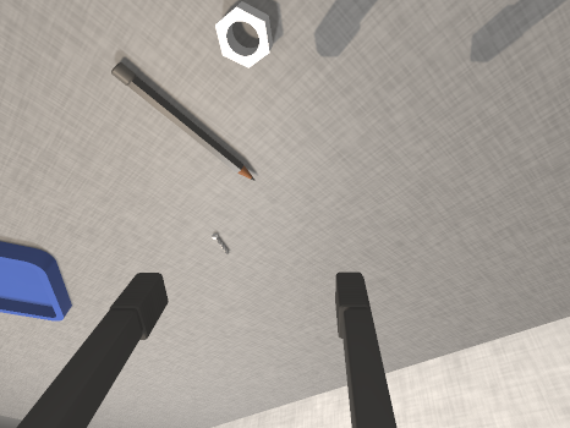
the nut @ (233, 44) depth value: 17.8 centimeters
the bolt @ (220, 242) depth value: 30.4 centimeters
pixel (549, 285) depth value: 30.4 centimeters
the tray @ (3, 278) depth value: 38.2 centimeters
pixel (542, 219) depth value: 24.6 centimeters
the pencil @ (177, 118) depth value: 21.4 centimeters
